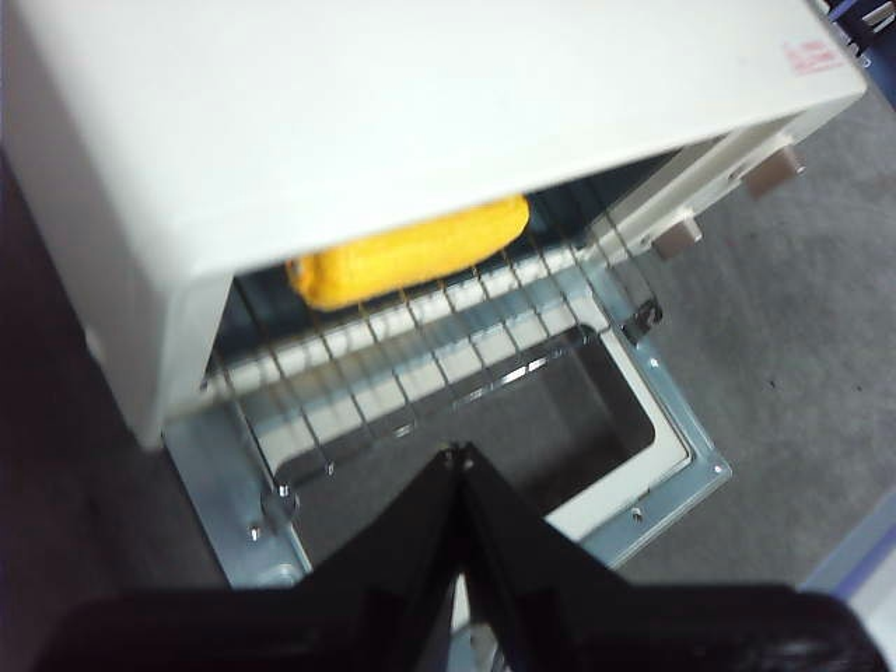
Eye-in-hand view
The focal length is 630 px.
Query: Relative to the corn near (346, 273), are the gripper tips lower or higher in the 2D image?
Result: Lower.
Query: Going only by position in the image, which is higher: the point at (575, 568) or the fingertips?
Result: The fingertips.
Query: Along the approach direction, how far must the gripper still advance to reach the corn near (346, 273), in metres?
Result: 0.141 m.
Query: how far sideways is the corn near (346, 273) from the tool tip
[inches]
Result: Left 1.8 in.
